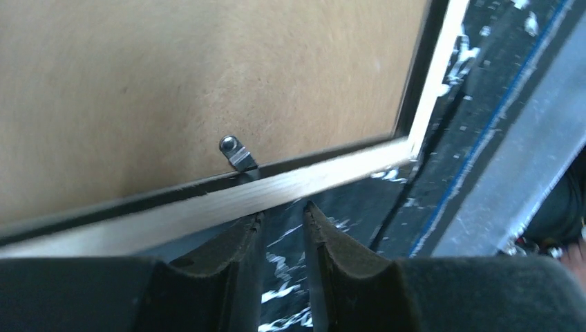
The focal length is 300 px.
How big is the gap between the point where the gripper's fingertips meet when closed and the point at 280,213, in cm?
1.3

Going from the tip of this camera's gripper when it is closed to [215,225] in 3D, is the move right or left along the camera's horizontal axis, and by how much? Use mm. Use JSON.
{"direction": "left", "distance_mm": 30}

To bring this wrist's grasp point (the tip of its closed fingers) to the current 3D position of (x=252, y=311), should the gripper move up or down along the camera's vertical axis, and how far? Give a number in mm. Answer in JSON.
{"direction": "down", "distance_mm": 33}

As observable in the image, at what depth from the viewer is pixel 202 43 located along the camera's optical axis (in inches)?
4.01

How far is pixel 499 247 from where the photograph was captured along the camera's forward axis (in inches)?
23.64

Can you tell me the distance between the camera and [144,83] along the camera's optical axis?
0.323 ft

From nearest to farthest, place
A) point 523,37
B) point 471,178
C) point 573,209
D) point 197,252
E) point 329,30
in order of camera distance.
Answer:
point 197,252, point 329,30, point 523,37, point 471,178, point 573,209

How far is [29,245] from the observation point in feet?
0.304

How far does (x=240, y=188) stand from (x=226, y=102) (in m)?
0.039

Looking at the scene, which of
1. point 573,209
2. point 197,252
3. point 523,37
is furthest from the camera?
point 573,209

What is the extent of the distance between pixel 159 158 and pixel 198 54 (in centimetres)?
4.0

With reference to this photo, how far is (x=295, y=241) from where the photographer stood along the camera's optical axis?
181mm

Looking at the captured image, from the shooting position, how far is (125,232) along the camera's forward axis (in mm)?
111

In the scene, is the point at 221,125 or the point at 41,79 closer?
the point at 41,79

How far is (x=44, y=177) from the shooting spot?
0.092 meters

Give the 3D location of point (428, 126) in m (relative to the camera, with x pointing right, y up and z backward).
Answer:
(0.099, 0.030, -0.210)

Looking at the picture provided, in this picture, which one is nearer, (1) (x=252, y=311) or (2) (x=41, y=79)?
(2) (x=41, y=79)

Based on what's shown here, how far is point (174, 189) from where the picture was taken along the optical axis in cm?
12.1

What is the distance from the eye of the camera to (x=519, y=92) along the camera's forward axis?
266 millimetres

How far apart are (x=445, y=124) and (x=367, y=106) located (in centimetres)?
8.8

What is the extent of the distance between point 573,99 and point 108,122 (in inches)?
20.86

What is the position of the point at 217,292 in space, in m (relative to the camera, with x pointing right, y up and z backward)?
(-0.013, -0.023, -0.055)

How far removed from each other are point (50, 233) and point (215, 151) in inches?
2.45

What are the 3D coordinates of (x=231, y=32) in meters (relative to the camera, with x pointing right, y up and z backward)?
(-0.020, 0.048, -0.106)

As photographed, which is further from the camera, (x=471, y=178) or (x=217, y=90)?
(x=471, y=178)

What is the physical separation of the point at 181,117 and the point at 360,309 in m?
0.090

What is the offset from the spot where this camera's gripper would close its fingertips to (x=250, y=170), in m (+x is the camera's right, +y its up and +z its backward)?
(-0.015, 0.017, 0.009)
